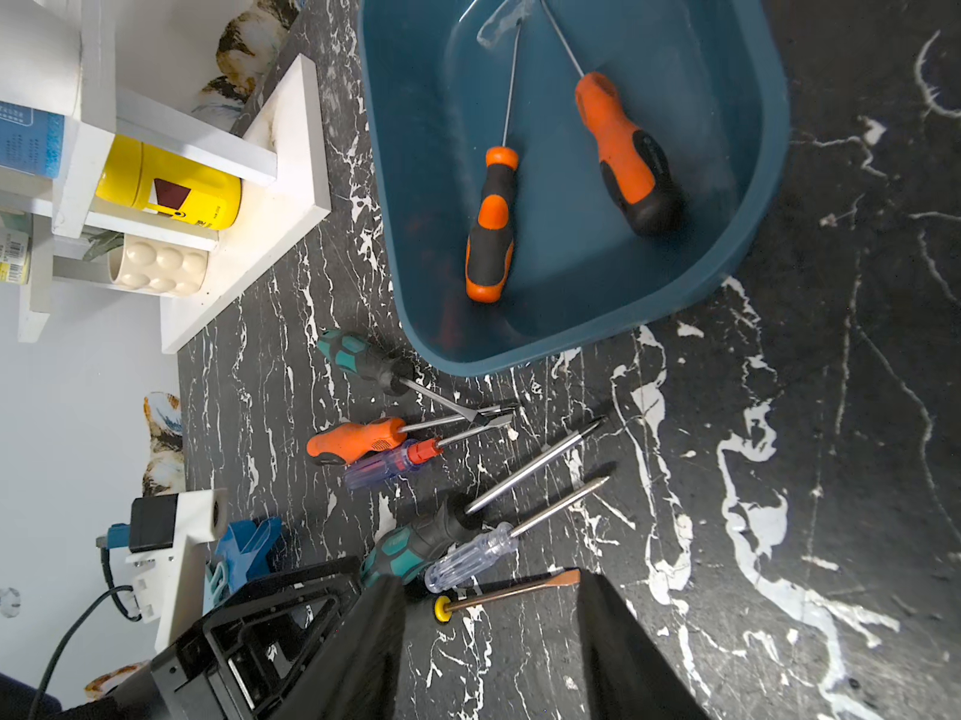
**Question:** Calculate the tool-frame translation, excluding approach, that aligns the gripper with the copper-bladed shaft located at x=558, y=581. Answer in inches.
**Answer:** right: 1.4 inches, then down: 4.2 inches

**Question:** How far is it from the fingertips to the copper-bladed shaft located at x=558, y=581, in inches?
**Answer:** about 5.5 inches

